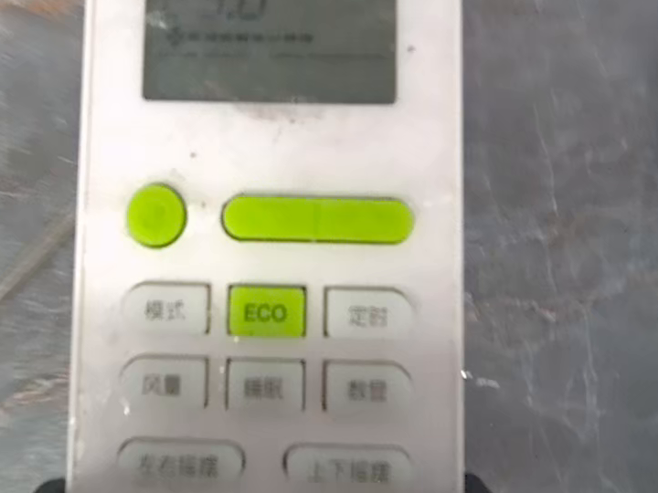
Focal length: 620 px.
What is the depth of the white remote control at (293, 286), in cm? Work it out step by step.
True size ≈ 5.4 cm
Endpoints: (75, 286), (461, 286)
Size in the image = 461 - 75 = 386 px
Depth = focal length · true size / size in the image = 620 · 5.4 / 386 = 8.7 cm
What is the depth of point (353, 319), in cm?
8.5
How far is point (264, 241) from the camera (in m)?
0.086
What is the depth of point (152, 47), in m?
0.090
